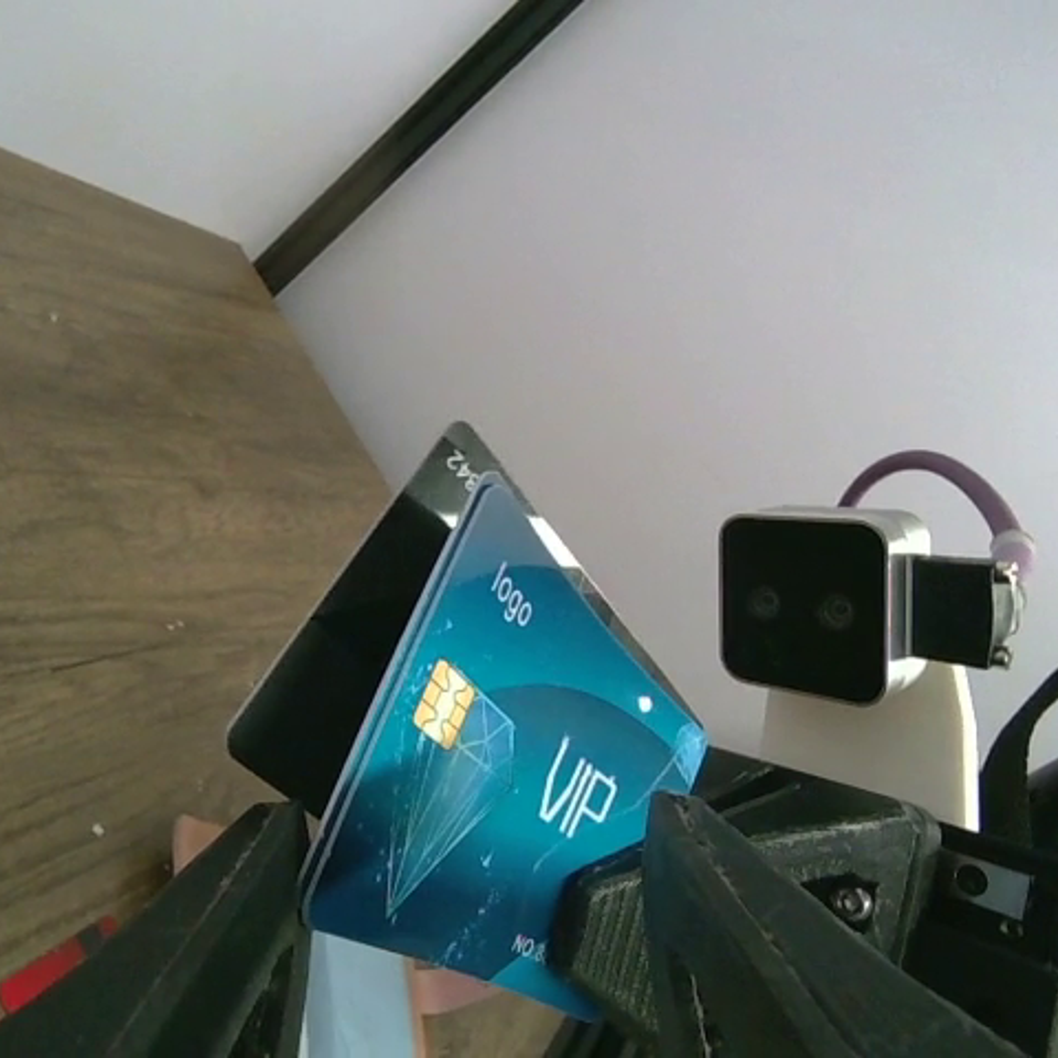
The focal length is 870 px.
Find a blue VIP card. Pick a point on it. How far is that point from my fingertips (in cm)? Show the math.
Where the fingertips would meet: pixel (479, 851), depth ~ 9.5 cm
Blue VIP card: pixel (516, 748), depth ~ 12.8 cm
Ahead = object depth - fingertip depth = 12.8 - 9.5 = 3.3 cm
Right of the fingertips ~ 0.6 cm
Down from the fingertips ~ -0.3 cm
Distance = sqrt(ahead**2 + right**2 + down**2) = sqrt(3.3**2 + 0.6**2 + (-0.3)**2) = 3.4 cm
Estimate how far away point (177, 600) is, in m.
0.482
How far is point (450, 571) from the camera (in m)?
0.116
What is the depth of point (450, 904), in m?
0.122
